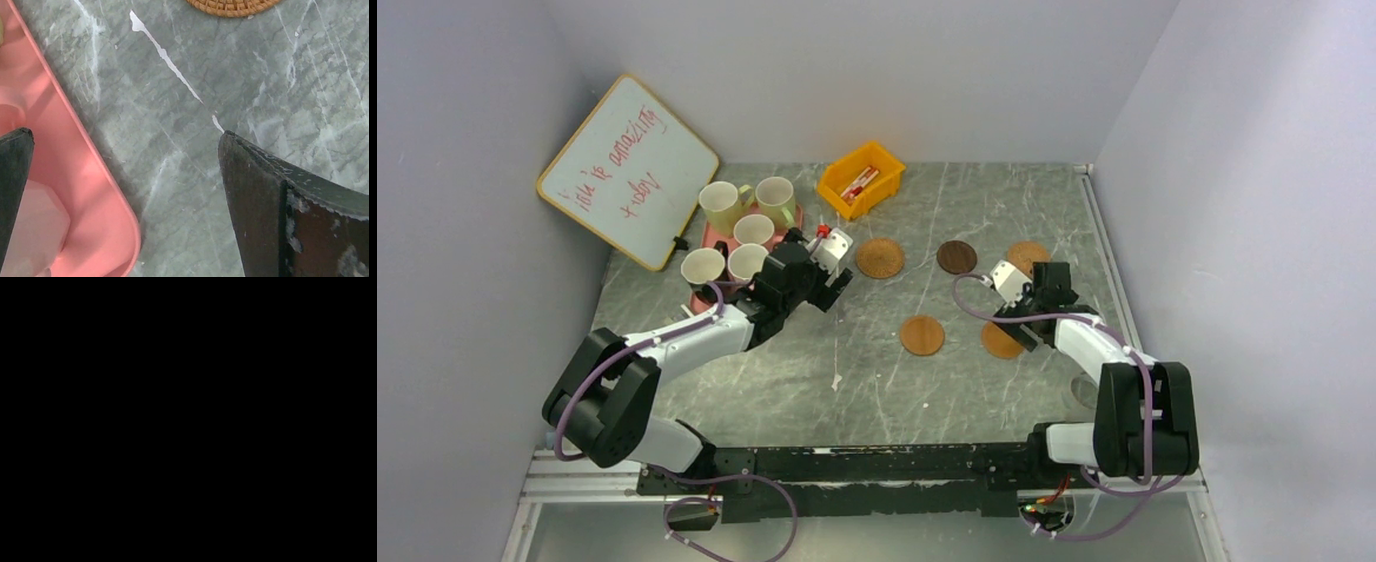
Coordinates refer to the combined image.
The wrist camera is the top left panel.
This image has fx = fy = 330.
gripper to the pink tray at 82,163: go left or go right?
left

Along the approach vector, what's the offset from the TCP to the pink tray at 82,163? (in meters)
0.046

